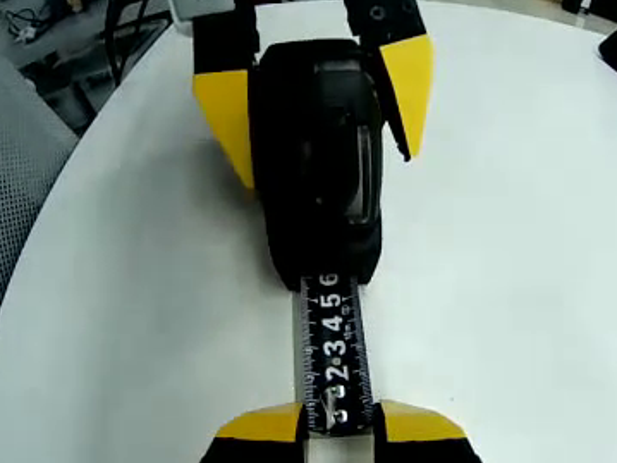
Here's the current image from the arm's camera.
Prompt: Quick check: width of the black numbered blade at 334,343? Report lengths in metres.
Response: 0.022 m, roughly.

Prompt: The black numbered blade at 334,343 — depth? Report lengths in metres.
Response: I'd say 0.128 m.

